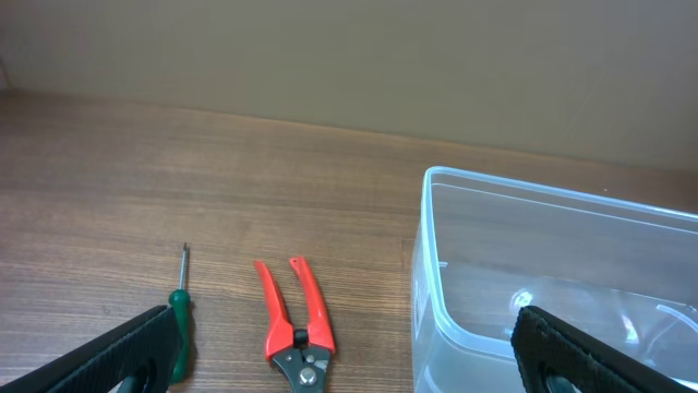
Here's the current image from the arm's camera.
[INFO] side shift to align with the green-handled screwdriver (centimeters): 13.2 left
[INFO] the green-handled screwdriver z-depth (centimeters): 27.6
